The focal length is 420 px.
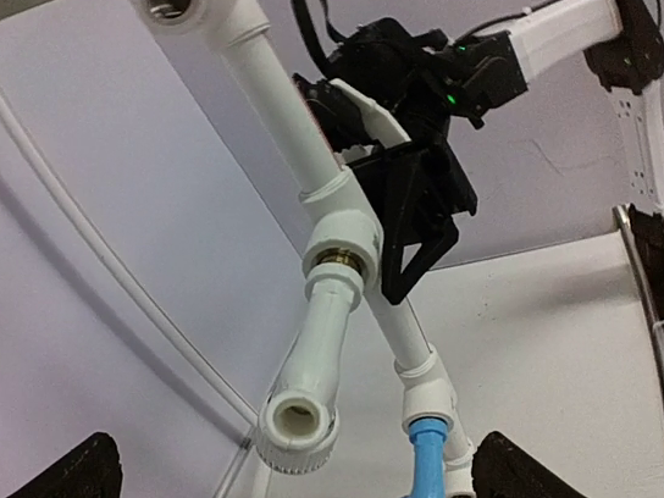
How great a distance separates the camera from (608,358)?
1.701 feet

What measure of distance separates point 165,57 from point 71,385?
69.3 centimetres

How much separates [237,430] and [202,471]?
121 millimetres

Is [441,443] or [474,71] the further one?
[474,71]

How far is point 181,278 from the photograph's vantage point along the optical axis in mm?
747

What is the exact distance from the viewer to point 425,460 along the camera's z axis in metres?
0.247

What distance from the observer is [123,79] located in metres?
0.702

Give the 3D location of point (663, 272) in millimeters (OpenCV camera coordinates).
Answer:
(539, 38, 528)

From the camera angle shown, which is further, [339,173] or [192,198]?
[192,198]

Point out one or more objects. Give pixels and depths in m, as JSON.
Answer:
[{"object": "blue faucet", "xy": [424, 488], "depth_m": 0.230}, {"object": "white faucet", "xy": [311, 371], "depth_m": 0.137}]

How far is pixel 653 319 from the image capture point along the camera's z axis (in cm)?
50.8

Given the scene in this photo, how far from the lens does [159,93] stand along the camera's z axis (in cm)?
77.5

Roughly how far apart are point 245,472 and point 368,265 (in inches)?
25.86

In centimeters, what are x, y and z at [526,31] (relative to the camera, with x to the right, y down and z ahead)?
(17.9, -19.5, 31.4)

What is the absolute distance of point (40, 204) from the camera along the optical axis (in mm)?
540

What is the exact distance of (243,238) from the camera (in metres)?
0.909

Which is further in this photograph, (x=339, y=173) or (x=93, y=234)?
(x=93, y=234)

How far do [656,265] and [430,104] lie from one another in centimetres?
52.5
